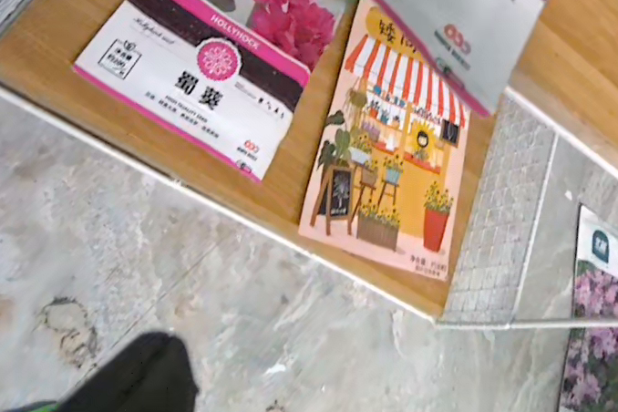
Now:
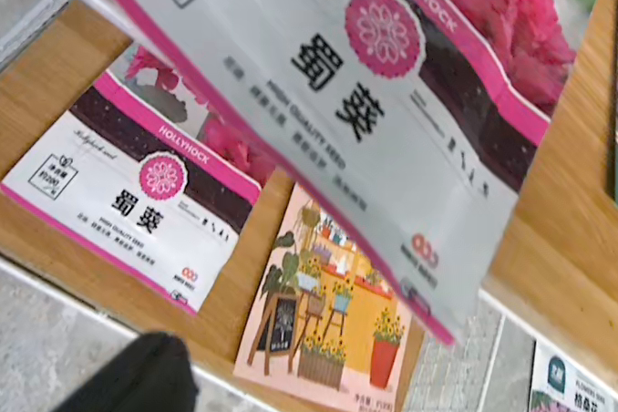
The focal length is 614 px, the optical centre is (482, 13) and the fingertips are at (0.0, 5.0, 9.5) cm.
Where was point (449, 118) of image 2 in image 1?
out of view
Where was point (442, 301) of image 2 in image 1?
[475, 80]
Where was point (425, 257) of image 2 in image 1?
[457, 44]
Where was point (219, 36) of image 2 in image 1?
out of view
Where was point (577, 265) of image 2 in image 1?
[605, 74]
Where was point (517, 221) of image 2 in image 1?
[543, 26]
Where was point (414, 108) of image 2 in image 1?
out of view
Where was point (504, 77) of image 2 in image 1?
out of view
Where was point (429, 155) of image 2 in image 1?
out of view
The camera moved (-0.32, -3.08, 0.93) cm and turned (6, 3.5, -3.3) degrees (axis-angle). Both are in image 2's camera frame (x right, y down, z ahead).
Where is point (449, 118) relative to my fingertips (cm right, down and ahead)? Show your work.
Same point in image 1: out of view, so can't triangulate
Depth by eye ≈ 16.1 cm
Right of the camera ≈ -0.9 cm
Down from the camera ≈ 2.6 cm
From the fingertips = (right, down, depth) − fingertips = (-0.9, 2.6, 16.1) − (0.0, 5.0, 9.5) = (-0.9, -2.4, 6.6) cm
Is that point where the fingertips would close? no
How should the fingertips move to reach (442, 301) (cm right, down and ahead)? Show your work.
Same point in image 1: (475, 80)
Lens distortion: small, but non-square pixels can throw off triangulation
Depth by eye ≈ 14.1 cm
Right of the camera ≈ -0.9 cm
Down from the camera ≈ 6.2 cm
From the fingertips = (right, down, depth) − fingertips = (-0.9, 6.2, 14.1) − (0.0, 5.0, 9.5) = (-0.9, 1.2, 4.6) cm
Is that point where the fingertips would close? no
